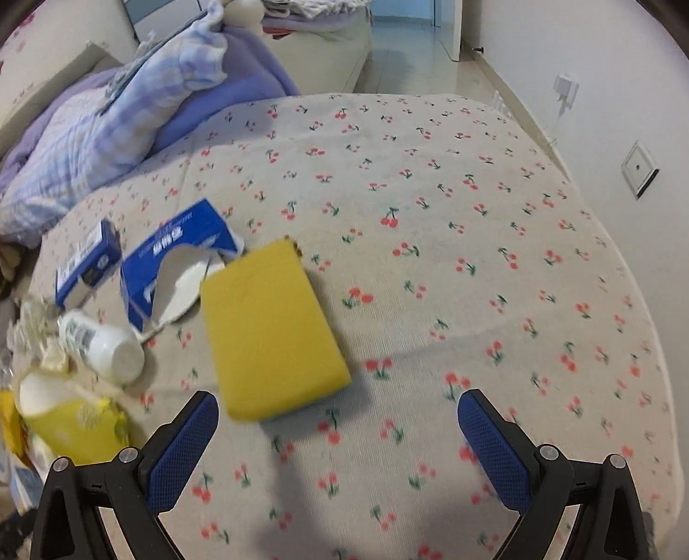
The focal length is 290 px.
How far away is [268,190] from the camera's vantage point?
0.230 metres

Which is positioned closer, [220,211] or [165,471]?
[165,471]

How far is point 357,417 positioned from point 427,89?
1388mm

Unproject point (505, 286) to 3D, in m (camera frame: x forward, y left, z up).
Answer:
(0.166, -0.104, -0.002)

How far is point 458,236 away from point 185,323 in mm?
197

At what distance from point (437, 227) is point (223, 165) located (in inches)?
8.38

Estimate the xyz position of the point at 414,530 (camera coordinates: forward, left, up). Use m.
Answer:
(0.101, -0.037, -0.125)

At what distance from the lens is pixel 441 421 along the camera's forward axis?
13.0cm

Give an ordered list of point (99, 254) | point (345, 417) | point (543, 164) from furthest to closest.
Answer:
1. point (543, 164)
2. point (99, 254)
3. point (345, 417)

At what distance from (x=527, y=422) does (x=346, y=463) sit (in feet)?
0.338

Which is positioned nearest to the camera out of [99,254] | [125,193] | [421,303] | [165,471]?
[165,471]

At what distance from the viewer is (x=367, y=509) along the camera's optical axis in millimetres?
110

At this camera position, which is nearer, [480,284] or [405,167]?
[480,284]

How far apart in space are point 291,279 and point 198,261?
9.1cm

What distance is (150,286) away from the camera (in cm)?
16.9

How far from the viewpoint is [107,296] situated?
19.6 cm

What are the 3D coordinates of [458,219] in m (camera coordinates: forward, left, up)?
(0.197, -0.083, 0.045)

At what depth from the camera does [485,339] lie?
15.0cm

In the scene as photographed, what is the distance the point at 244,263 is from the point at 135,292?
0.094 m

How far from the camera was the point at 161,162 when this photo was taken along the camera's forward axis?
288 mm

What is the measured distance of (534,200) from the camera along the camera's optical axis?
0.672 feet

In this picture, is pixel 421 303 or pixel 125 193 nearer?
pixel 421 303

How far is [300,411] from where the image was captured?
141 millimetres
